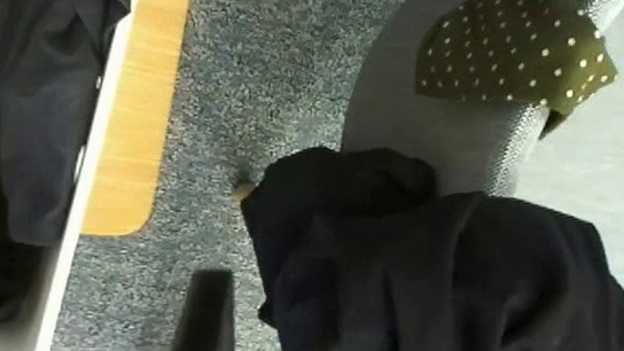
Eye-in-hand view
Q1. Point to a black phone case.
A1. black phone case not found

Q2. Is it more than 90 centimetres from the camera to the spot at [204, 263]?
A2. yes

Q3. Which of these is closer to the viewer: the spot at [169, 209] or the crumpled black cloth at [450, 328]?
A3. the crumpled black cloth at [450, 328]

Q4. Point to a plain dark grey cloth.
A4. [30, 77]

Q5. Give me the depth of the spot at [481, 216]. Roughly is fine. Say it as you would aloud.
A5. forty-eight centimetres

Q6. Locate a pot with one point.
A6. not in the image

